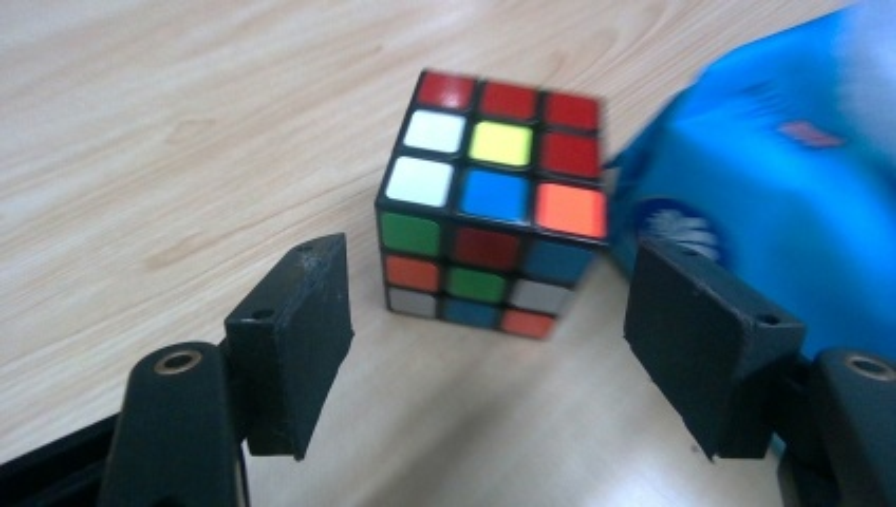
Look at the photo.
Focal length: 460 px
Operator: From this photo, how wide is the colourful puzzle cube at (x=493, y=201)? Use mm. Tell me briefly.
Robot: Around 56 mm, I'd say.
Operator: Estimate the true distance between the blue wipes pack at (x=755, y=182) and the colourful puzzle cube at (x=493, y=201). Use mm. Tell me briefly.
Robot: Somewhere around 68 mm.
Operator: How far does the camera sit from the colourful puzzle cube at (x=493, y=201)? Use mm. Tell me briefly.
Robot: Somewhere near 112 mm.
